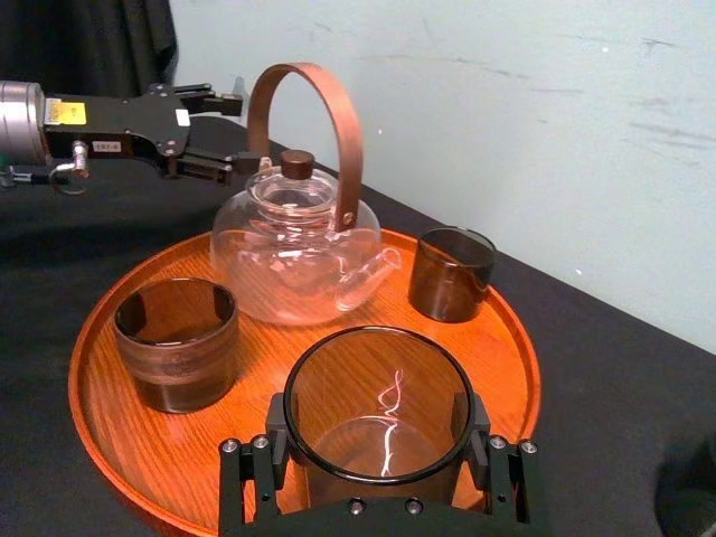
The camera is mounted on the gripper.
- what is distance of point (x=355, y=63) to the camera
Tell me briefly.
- Roughly 58.7 centimeters.
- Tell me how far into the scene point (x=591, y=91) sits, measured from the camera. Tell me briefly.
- Roughly 39.8 centimeters from the viewpoint.
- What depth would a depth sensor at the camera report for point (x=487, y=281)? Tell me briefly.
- Estimated at 36.5 centimeters.
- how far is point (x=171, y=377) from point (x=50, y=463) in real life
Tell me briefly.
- Straight line: 8.1 centimeters.
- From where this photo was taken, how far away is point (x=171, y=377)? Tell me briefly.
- Approximately 24.9 centimeters.
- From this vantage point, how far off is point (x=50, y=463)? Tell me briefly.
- About 24.4 centimeters.
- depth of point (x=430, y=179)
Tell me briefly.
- I'd estimate 56.1 centimeters.
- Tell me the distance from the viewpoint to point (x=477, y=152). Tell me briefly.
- I'd estimate 50.1 centimeters.
